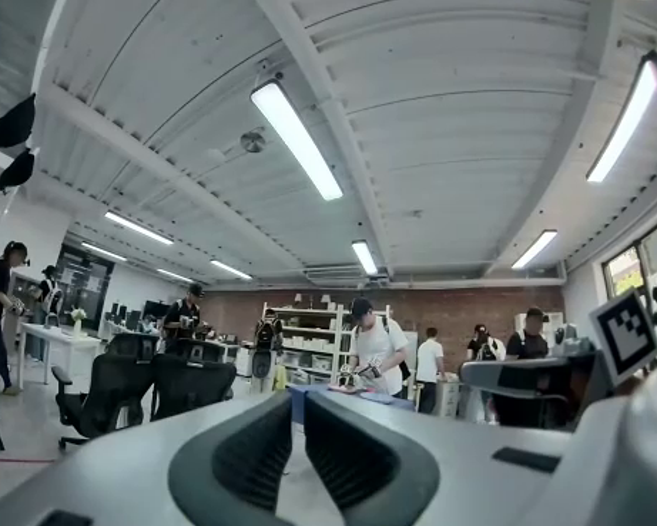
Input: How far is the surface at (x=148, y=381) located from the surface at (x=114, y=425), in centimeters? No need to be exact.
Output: About 37 centimeters apart.
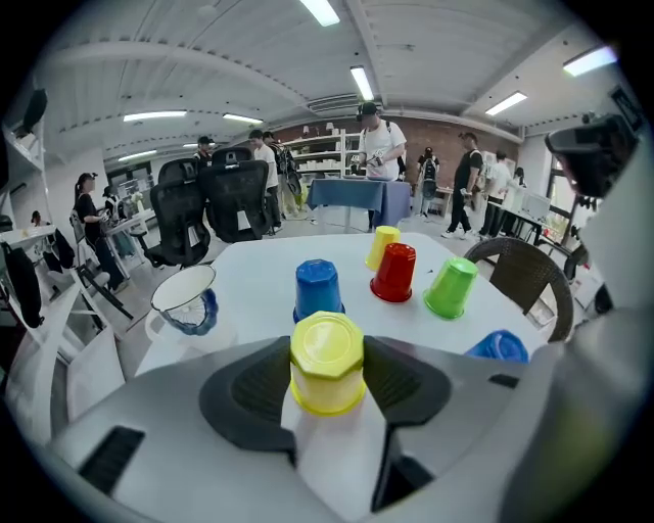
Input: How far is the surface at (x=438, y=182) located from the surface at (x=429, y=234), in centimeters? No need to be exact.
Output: About 206 centimeters apart.
